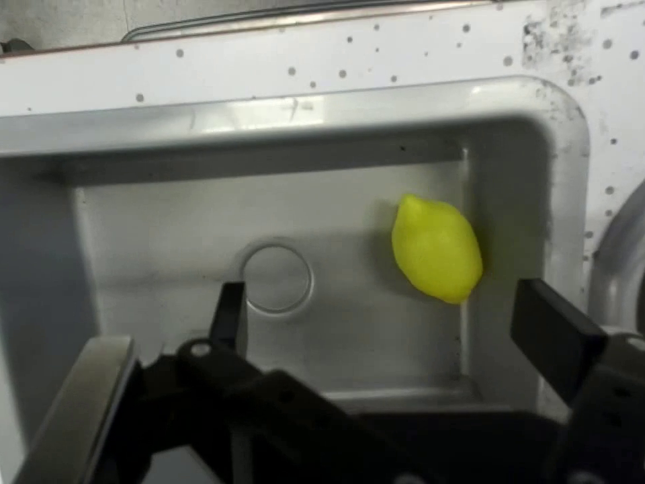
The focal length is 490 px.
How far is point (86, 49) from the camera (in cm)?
18.4
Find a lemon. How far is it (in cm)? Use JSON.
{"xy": [435, 243], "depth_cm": 22.8}
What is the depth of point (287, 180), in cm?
24.8
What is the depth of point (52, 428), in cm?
8.8
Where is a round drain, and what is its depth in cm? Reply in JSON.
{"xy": [276, 271], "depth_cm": 26.0}
